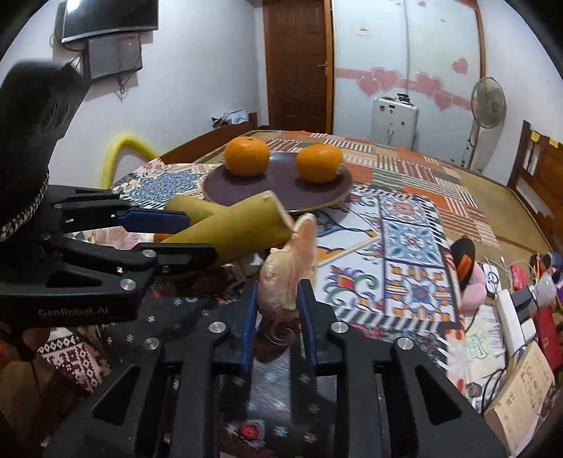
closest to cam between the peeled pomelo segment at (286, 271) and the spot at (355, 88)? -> The peeled pomelo segment at (286, 271) is in front.
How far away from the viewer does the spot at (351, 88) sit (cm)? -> That's 160 cm.
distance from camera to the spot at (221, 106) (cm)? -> Close to 186 cm.
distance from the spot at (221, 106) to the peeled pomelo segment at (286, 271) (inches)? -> Roughly 88 in.
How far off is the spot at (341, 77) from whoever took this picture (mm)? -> It's 1564 mm away.
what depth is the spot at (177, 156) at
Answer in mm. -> 821 mm, roughly.
